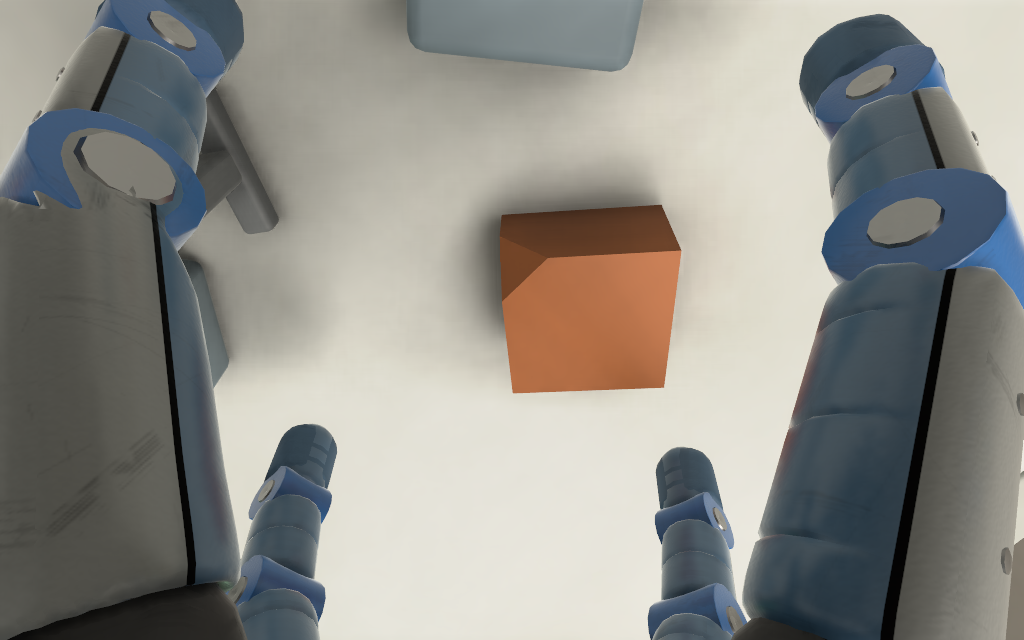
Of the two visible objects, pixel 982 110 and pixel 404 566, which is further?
pixel 404 566

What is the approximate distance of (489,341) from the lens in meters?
0.202

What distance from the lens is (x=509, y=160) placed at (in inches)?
6.25

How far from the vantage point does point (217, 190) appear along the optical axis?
0.143 metres

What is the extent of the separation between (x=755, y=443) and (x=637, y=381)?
95 millimetres

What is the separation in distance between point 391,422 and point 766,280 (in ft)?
0.522

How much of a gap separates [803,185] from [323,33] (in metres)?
0.143

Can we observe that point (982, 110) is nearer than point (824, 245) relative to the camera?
No

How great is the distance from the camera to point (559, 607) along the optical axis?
13.15 inches

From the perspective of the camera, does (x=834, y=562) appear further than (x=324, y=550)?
No

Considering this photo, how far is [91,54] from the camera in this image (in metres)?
0.068

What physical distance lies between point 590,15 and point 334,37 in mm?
70

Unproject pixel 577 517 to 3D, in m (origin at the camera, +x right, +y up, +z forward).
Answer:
(0.033, -0.101, 0.273)

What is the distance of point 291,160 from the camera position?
16.1cm

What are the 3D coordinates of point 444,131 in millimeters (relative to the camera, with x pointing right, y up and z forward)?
(-20, 54, 154)

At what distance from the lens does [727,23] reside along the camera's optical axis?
0.135 metres

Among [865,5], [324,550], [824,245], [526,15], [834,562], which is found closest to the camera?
[834,562]

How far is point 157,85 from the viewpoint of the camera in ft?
0.231

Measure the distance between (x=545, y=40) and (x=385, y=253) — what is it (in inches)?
3.57

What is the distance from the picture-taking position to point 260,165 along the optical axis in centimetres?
16.2

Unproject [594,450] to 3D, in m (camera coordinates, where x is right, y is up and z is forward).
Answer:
(0.037, -0.059, 0.240)

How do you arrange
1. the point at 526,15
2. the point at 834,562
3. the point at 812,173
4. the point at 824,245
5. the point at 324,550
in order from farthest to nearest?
the point at 324,550 → the point at 812,173 → the point at 526,15 → the point at 824,245 → the point at 834,562
